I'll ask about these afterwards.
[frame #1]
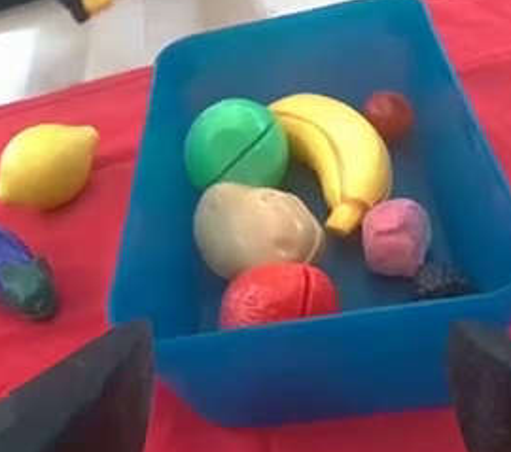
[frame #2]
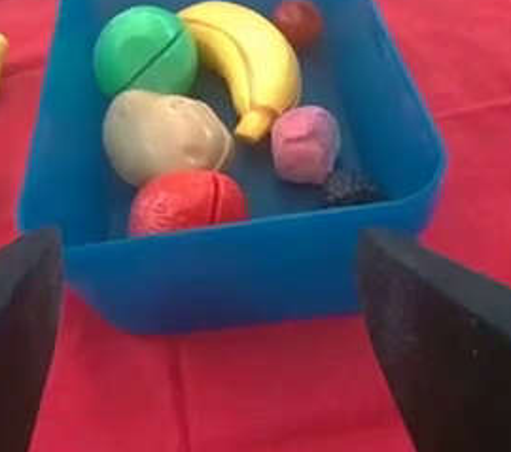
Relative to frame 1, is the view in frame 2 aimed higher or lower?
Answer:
lower
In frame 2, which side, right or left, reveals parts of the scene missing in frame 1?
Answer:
right
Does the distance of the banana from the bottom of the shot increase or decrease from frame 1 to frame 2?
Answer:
increase
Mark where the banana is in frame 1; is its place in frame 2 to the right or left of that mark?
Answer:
left
